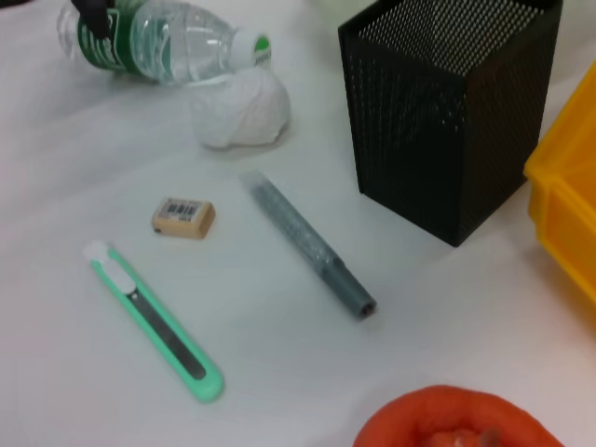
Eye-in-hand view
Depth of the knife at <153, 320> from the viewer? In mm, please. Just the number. 297
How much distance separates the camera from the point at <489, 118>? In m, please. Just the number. 0.259
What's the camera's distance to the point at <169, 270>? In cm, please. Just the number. 32.9
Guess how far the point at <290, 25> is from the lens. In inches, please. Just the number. 19.5
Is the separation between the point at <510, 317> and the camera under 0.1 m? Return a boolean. false
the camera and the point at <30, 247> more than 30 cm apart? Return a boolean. true
